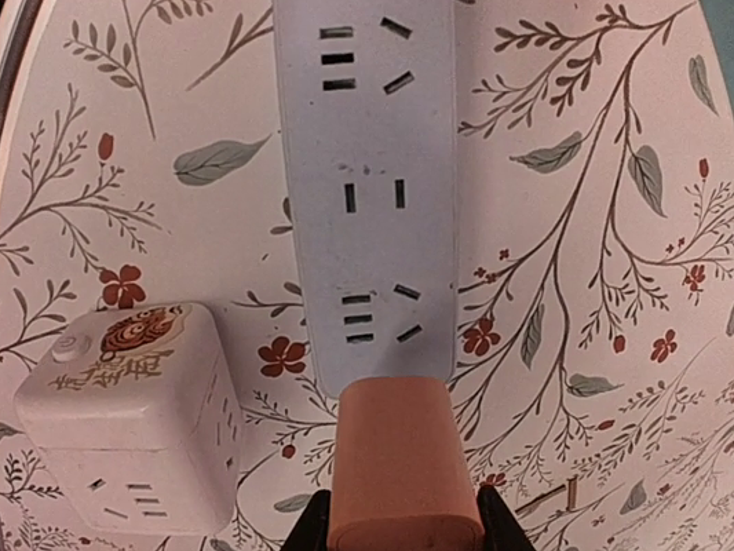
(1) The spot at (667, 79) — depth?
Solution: 13.6 cm
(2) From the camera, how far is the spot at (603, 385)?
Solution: 19.0 cm
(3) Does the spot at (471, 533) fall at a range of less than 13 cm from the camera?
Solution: yep
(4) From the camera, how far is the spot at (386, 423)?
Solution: 9.1 cm
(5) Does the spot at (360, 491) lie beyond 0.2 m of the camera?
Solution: nope
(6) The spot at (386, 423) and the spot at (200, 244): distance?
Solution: 9.0 cm
